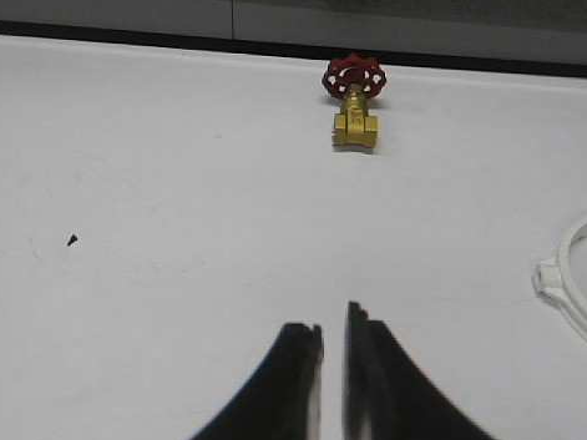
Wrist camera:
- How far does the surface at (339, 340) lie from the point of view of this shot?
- I'd say 367 mm.
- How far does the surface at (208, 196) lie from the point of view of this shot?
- I'd say 441 mm.
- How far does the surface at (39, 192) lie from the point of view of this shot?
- I'd say 434 mm.
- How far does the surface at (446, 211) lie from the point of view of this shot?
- I'd say 442 mm.
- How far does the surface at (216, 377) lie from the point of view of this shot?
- I'd say 347 mm.
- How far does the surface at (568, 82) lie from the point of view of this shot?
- I'd say 557 mm.
